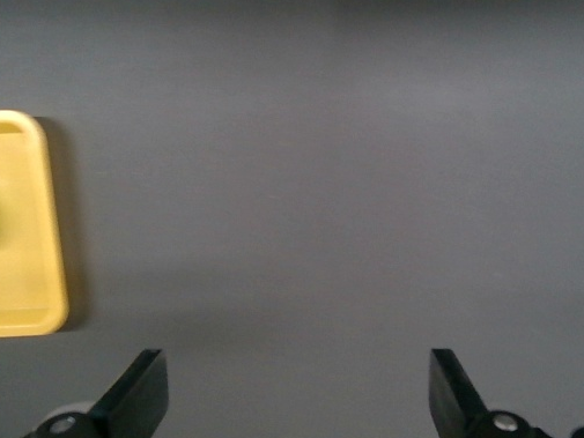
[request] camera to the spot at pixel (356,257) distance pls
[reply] Its depth is about 21.5 in.
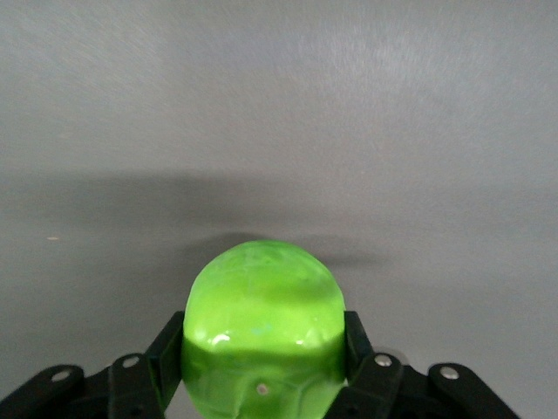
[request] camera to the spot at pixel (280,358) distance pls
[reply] Its depth is about 4.7 in.
